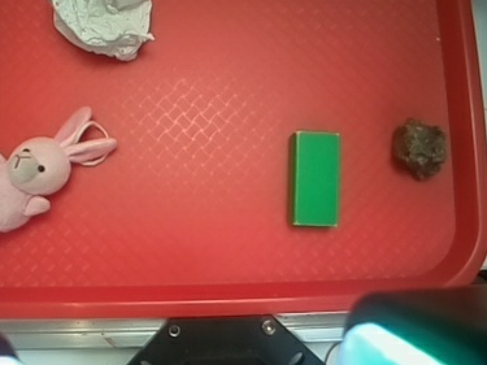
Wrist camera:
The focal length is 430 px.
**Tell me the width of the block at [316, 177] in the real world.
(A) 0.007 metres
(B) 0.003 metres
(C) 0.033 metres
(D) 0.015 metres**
C

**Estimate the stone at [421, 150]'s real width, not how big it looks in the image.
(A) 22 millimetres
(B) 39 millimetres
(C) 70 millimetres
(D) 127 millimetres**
B

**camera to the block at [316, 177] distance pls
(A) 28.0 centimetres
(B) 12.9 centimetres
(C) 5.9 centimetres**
A

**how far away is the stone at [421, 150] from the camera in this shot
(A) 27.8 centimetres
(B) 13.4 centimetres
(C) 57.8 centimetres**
A

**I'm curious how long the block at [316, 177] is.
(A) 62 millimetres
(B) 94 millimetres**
A

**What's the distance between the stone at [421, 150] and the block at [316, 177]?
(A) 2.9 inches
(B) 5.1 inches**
A

